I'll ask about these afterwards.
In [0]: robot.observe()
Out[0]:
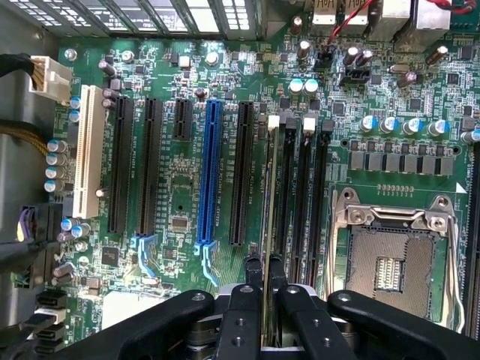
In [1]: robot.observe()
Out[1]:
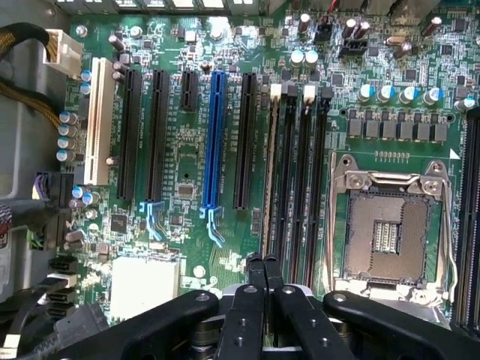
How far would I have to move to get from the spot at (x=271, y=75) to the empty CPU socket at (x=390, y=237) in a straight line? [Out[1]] 134 mm
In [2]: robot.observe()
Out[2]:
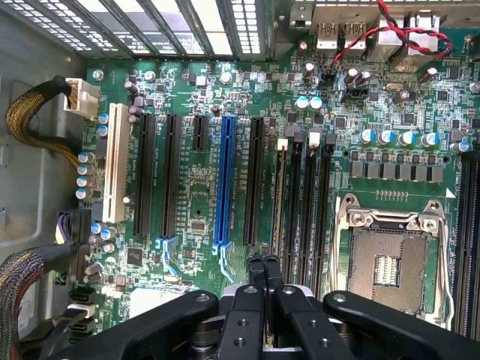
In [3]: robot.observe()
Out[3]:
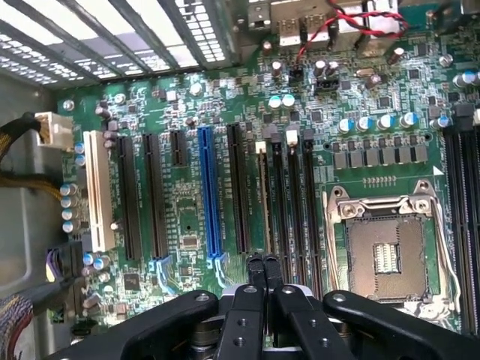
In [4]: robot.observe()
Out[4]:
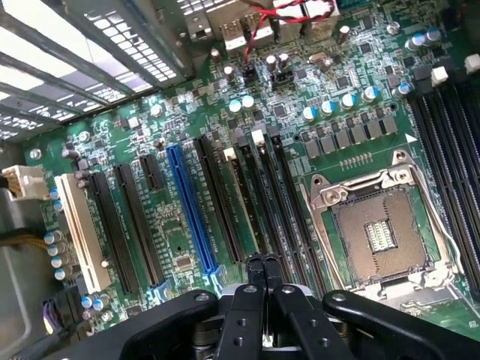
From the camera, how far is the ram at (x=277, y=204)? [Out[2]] 209 mm
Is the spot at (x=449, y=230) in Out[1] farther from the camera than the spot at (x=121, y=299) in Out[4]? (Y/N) N
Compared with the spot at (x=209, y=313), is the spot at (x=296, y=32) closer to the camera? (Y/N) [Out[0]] N
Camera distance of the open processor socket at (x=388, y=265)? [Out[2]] 204 mm
